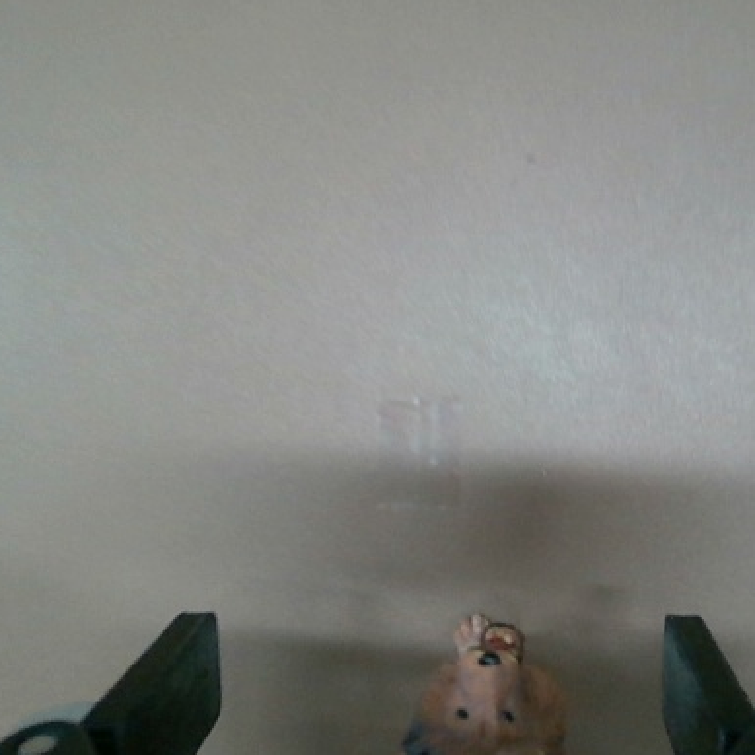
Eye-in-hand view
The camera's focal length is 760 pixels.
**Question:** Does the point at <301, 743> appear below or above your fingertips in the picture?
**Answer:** The point at <301, 743> appears below the fingertips in the picture.

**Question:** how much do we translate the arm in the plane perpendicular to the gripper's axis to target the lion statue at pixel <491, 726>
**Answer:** Shift it 0.011 meters to the right and 0.007 meters down.

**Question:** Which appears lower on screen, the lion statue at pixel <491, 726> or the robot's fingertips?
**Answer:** The lion statue at pixel <491, 726> is lower in the image.

